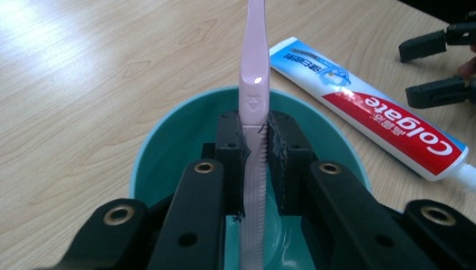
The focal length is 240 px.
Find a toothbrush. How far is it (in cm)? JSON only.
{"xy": [253, 96], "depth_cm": 9.4}
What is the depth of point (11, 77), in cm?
22.3
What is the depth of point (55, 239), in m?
0.161
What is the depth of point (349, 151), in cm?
9.9
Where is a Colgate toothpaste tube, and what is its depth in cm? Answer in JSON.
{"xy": [423, 147], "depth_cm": 18.7}
